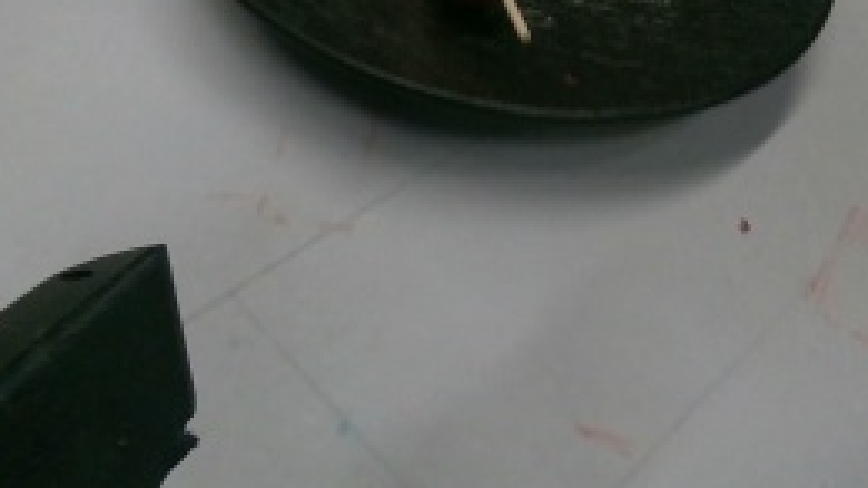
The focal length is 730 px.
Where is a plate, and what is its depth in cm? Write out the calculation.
Pixel: (672, 21)
Edges: (275, 30), (819, 30)
Span in pixels = 819 - 275 = 544 px
True span ≈ 15.3 cm
Depth = focal length × true span / span in pixels = 730 × 15.3 / 544 = 20.5 cm
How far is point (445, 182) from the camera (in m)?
0.19
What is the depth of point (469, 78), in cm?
18.4
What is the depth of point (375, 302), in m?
0.17
